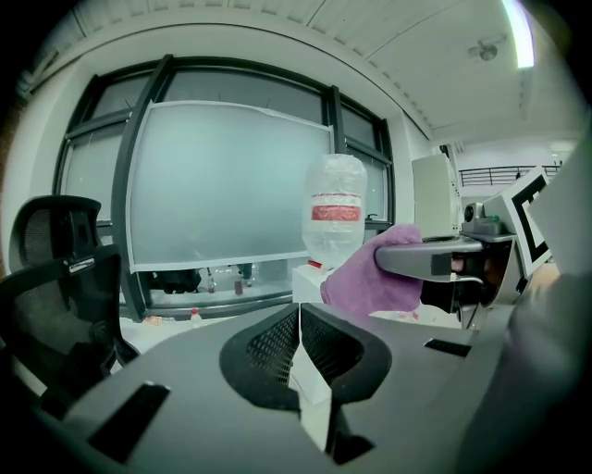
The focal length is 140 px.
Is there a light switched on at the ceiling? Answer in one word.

Yes

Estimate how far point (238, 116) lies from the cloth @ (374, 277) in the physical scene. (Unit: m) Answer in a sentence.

As the crow flies, the cloth @ (374, 277) to point (238, 116) is 1.300 m.

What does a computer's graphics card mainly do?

It processes and produces the images shown on the screen.

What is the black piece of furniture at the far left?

a mesh-backed office chair

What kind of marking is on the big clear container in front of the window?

red band with white markings

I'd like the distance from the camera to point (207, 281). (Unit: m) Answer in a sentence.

From where the picture was taken, point (207, 281) is about 1.147 m away.

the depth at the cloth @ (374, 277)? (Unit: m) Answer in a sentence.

The camera depth at the cloth @ (374, 277) is 0.138 m.

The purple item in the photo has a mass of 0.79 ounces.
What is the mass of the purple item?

0.79 ounces

